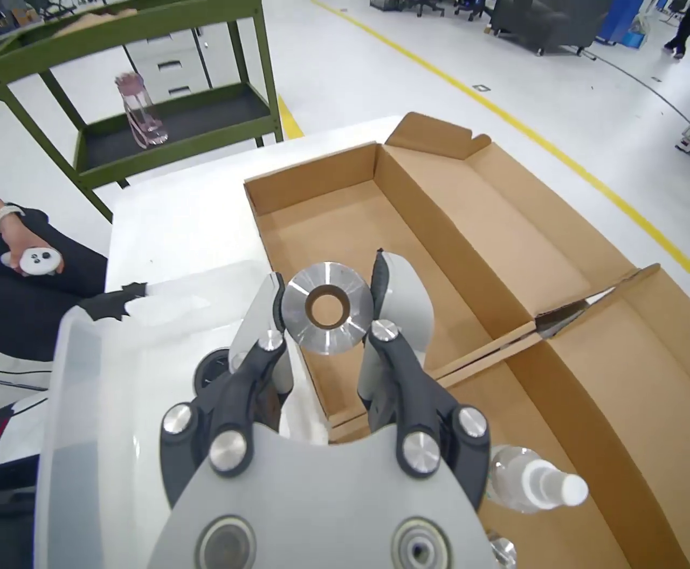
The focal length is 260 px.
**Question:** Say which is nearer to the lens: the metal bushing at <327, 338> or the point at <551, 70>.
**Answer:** The metal bushing at <327, 338>.

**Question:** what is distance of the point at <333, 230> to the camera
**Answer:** 15.1 inches.

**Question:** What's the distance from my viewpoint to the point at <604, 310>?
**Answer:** 10.6 inches.

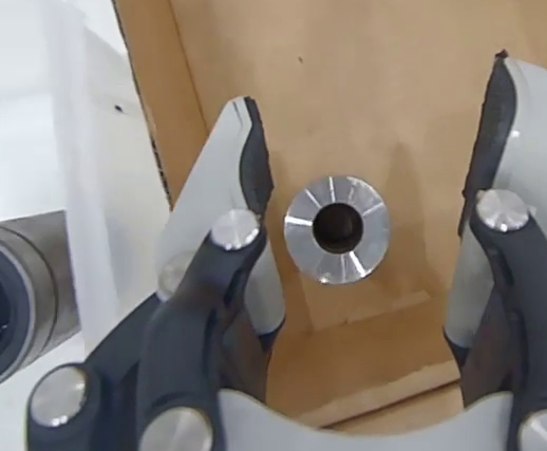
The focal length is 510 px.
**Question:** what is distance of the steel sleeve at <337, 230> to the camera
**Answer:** 7.4 inches.

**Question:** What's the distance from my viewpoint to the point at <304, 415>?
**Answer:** 7.1 inches.

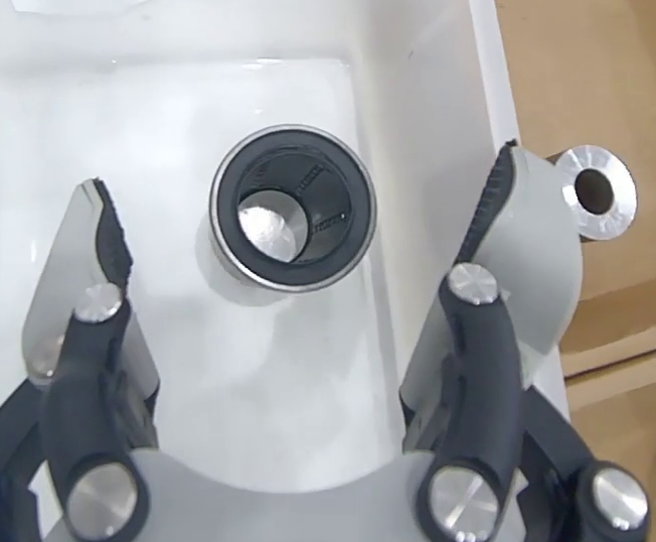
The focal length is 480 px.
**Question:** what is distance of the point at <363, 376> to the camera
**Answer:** 8.7 inches.

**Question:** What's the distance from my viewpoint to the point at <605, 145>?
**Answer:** 9.7 inches.

